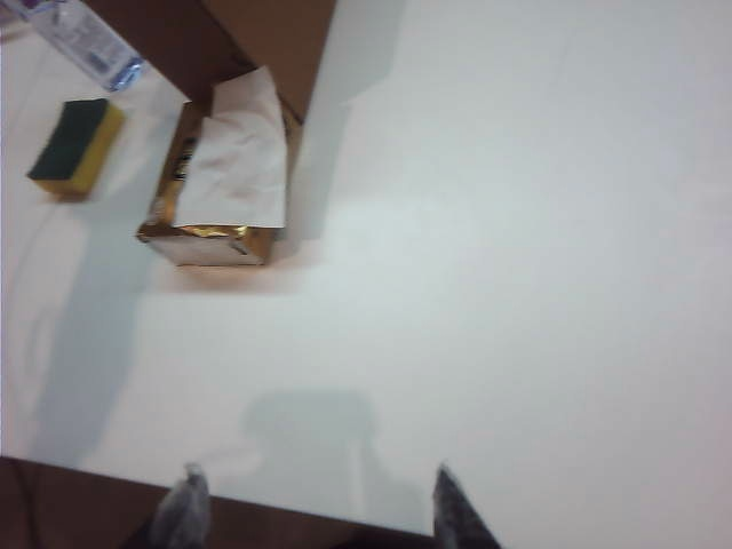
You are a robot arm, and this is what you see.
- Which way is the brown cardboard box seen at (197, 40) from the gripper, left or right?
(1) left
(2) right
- (1)
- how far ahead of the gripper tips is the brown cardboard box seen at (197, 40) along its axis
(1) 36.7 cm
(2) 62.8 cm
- (1)
